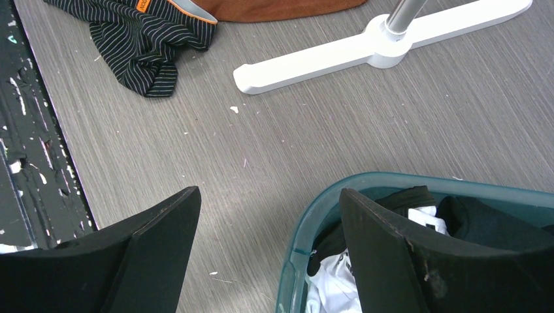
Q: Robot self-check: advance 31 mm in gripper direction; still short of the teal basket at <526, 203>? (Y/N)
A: Y
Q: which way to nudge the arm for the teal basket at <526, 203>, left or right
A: Right
